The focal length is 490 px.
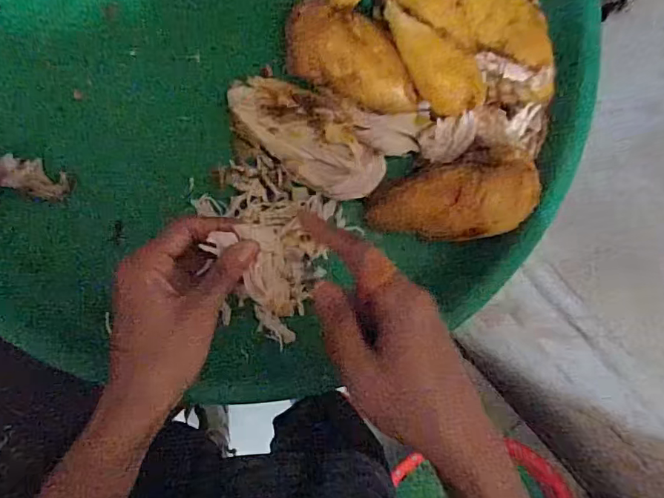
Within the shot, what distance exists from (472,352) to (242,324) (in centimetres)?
110.3

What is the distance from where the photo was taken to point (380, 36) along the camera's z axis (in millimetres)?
401

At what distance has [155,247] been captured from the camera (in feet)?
0.936

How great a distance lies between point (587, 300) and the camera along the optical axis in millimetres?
867

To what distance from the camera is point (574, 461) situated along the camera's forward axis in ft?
4.347

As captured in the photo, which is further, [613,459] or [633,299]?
[613,459]

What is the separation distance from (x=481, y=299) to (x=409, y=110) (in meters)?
0.162

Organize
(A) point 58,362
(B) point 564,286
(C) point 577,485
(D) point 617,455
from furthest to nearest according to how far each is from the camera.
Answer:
1. (C) point 577,485
2. (D) point 617,455
3. (B) point 564,286
4. (A) point 58,362

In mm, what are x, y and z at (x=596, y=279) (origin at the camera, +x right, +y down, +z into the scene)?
(394, 49, 813)

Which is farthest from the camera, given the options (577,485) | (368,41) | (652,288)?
(577,485)

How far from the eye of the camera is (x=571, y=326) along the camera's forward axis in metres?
0.955

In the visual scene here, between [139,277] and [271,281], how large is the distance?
83 millimetres

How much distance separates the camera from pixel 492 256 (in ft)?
1.371

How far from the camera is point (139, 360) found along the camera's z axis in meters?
0.276

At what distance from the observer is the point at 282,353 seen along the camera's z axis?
397 mm

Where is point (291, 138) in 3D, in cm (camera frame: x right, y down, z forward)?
(-3.5, -8.6, 39.2)

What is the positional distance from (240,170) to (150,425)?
213 mm

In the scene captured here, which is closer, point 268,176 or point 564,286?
point 268,176

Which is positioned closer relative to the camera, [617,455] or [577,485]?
[617,455]

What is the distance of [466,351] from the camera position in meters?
1.405

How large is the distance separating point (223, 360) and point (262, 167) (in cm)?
16.2

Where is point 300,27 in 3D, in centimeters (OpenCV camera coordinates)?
(-2.9, -17.7, 40.4)

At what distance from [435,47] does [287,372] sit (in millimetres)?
278
